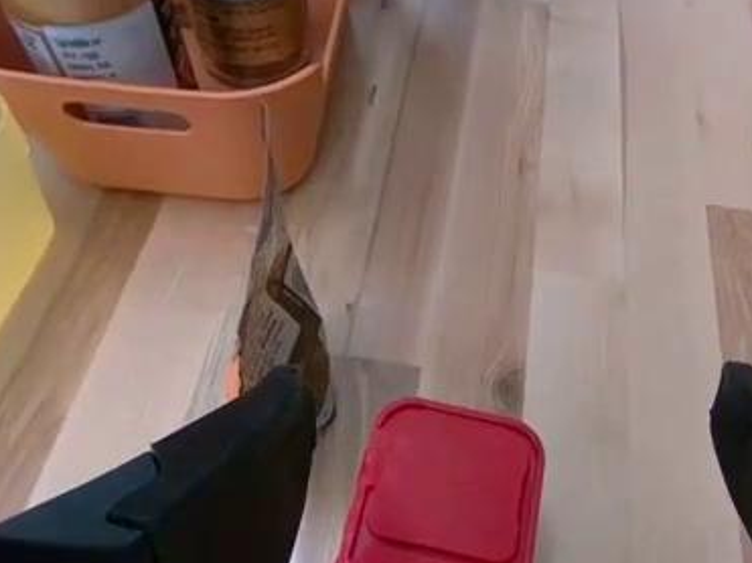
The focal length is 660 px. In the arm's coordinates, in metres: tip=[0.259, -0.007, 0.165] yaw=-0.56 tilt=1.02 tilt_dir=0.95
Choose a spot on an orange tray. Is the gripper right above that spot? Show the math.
Orange tray: pixel (199, 161)
Going straight down, the gripper lands at: (466, 535)
Error right in the image: about -0.108 m
Error up in the image: about 0.160 m
Image right, in the arm's axes = (cos(yaw), sin(yaw)) = (cos(-0.56), sin(-0.56)) = (0.847, -0.531)
Image up, in the arm's axes = (-sin(yaw), cos(yaw)) = (0.531, 0.847)
Move = error right * image right + error up * image up = -0.108 * (0.847, -0.531) + 0.160 * (0.531, 0.847) = (-0.007, 0.193) m
New position = tip + move = (0.259, -0.007) + (-0.007, 0.193) = (0.252, 0.186) m
Distance to move = sqrt((-0.007)^2 + 0.193^2) = 0.193 m
Lined up (within 0.02 m)? 0.193 >= 0.02, so no
